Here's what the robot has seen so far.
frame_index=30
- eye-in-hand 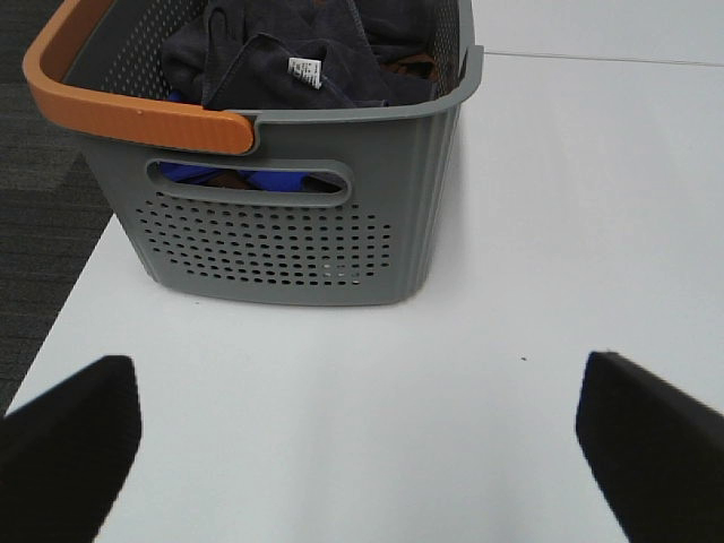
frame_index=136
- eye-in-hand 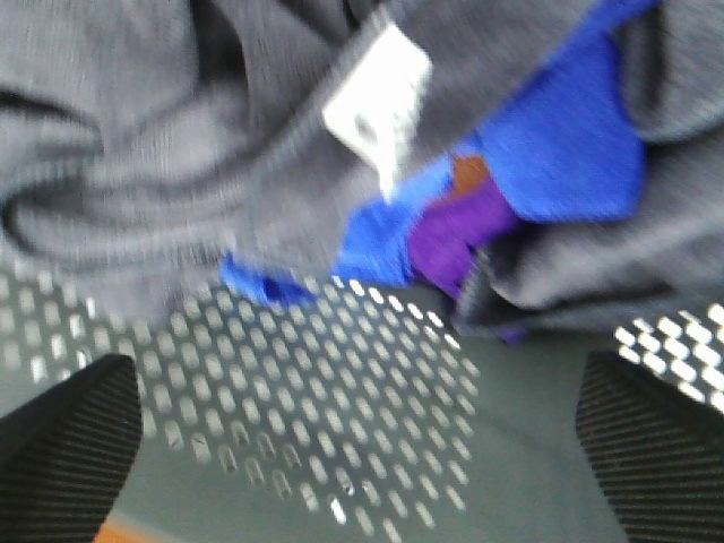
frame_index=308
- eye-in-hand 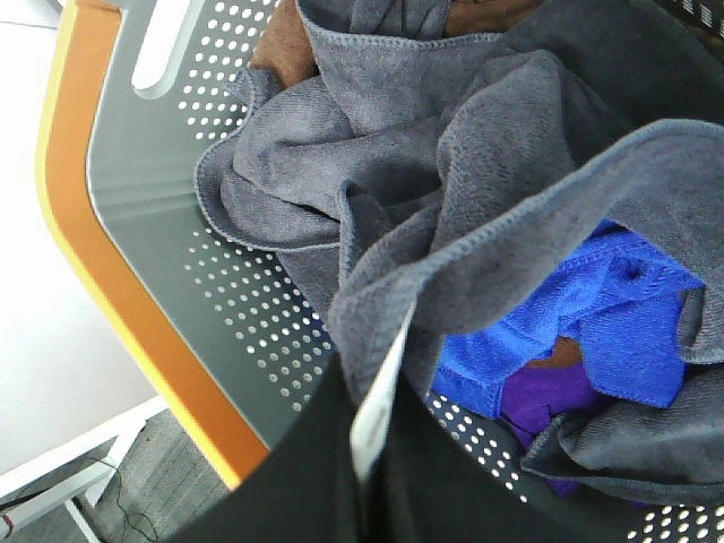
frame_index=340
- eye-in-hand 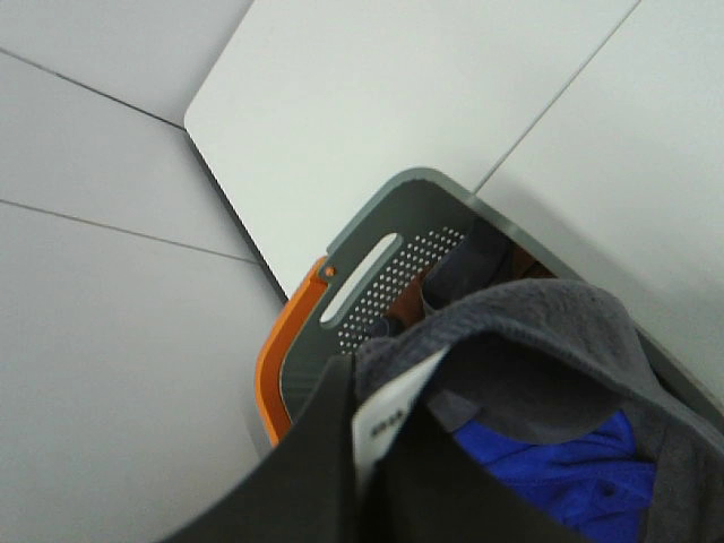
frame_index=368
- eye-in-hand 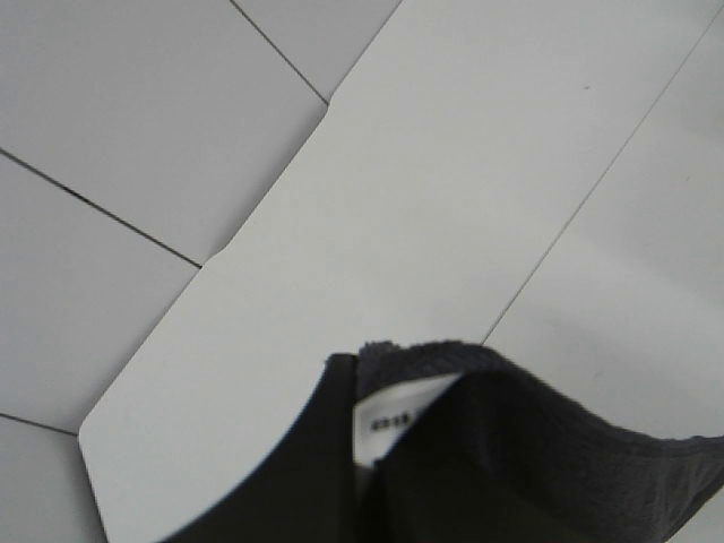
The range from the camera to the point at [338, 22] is 106.5 centimetres.
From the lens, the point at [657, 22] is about 72.7 centimetres away.
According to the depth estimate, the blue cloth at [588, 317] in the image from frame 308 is 28.4 centimetres from the camera.
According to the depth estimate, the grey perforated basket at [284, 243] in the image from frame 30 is 37.1 centimetres from the camera.
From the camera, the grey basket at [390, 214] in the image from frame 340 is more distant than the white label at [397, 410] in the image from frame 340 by 37.6 centimetres.
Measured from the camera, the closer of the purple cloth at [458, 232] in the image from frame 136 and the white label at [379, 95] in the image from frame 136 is the white label.
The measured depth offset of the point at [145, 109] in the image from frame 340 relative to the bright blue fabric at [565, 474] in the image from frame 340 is 55.4 centimetres.
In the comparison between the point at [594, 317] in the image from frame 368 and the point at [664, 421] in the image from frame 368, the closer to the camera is the point at [664, 421] in the image from frame 368.
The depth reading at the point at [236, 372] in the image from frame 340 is 61.8 centimetres.
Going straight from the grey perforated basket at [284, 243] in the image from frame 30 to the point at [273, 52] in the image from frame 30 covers 16.1 centimetres.
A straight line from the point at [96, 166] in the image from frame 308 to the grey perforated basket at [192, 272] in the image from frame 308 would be 7.6 centimetres long.
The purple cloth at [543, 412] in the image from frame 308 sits 34.7 centimetres from the camera.
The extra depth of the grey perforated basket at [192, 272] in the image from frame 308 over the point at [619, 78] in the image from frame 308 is 6.9 centimetres.
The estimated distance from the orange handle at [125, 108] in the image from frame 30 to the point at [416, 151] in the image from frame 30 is 15.4 centimetres.
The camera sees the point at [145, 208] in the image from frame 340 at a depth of 75.6 centimetres.
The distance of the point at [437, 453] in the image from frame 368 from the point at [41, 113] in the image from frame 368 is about 90.5 centimetres.
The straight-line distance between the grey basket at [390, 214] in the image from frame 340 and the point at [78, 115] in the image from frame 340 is 58.2 centimetres.
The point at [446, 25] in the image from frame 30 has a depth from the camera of 50.3 centimetres.
